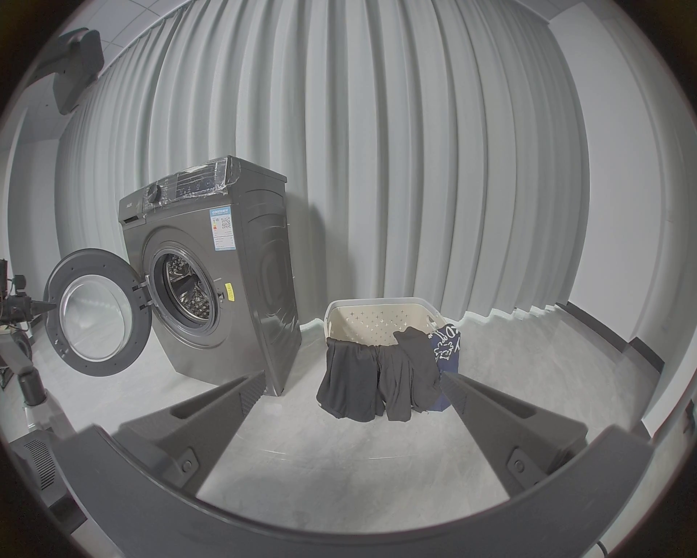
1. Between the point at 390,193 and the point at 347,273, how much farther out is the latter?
156 mm
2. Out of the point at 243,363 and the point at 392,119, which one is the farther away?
the point at 392,119
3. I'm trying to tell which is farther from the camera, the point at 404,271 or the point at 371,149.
the point at 404,271
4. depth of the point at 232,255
448 mm
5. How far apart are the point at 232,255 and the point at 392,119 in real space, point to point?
964 mm
